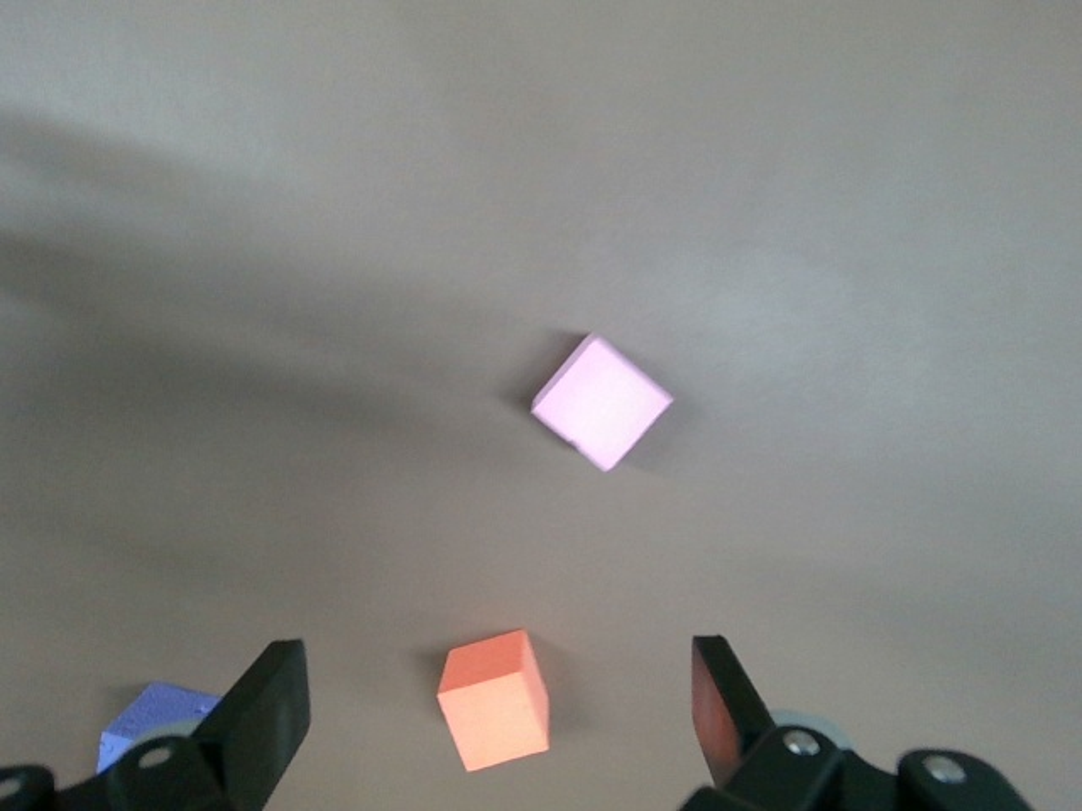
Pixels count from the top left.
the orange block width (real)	0.08 m.
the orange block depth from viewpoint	0.43 m.
